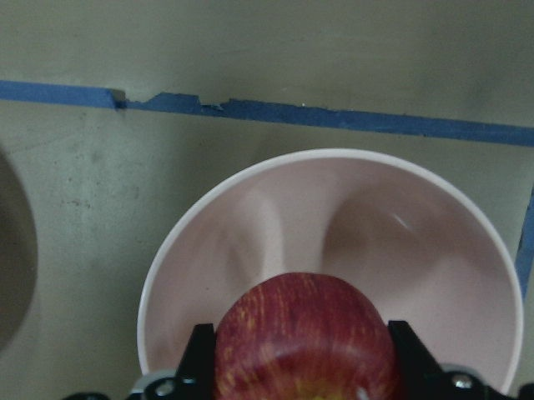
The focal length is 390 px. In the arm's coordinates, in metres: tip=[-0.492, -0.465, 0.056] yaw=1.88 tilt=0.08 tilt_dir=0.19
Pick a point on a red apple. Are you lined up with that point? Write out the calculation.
Red apple: at (303, 337)
Spot straight below the gripper: (292, 283)
Error right in the image ≈ -0.001 m
Error up in the image ≈ 0.020 m (measured parallel to the ground, though from here the point appears below the landing spot)
Image right, in the arm's axes = (cos(yaw), sin(yaw)) = (cos(1.88), sin(1.88)) = (-0.304, 0.953)
Image up, in the arm's axes = (-sin(yaw), cos(yaw)) = (-0.953, -0.304)
Move = error right × image right + error up × image up = -0.001 × (-0.304, 0.953) + 0.020 × (-0.953, -0.304) = (-0.019, -0.007) m
Goal = tip + move = (-0.492, -0.465) + (-0.019, -0.007) = (-0.511, -0.472) m
Distance to move = √((-0.019)² + (-0.007)²) = 0.02025 m
Lined up (within 0.02 m)? 0.02025 ≥ 0.02, so no
